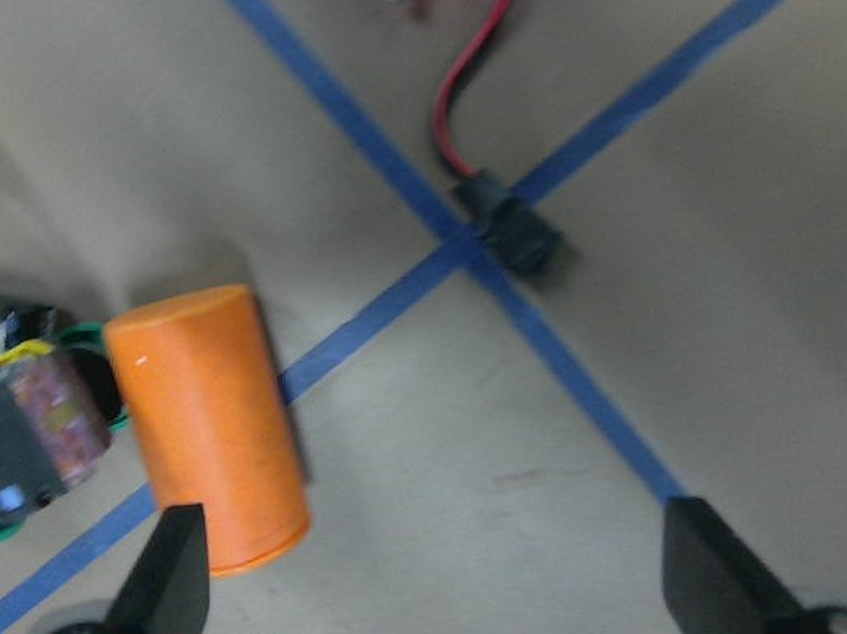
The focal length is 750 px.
how far is the orange cylinder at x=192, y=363 in front of gripper along the direction its pointing
Report lengths in m.
0.063

How far in the gripper's pointing direction does the black connector at x=521, y=239 lie beyond the fingertips? Report lengths in m.
0.087

How far should the hand move laterally to line up with the orange cylinder? Report lengths in m. Use signs: + is left.
0.065

Which way is the black connector at x=521, y=239 from the fingertips, left or right, and how far? Report lengths in m. Positive means left.
-0.035

vertical offset of the black connector at x=521, y=239 from the tool axis in the end effector's frame? Report lengths in m. Use signs: + is up.
0.051

